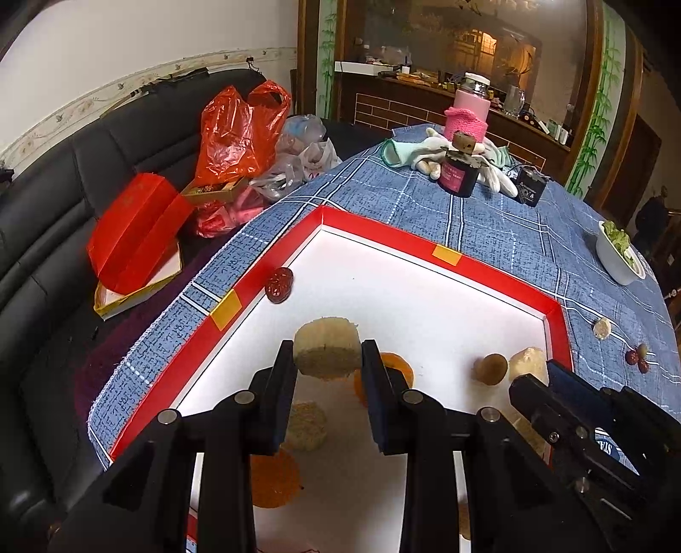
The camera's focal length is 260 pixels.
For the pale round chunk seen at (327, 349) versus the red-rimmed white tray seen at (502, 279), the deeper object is the red-rimmed white tray.
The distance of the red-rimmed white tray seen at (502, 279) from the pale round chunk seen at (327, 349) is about 19 centimetres.
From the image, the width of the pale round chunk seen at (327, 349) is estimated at 3 centimetres.
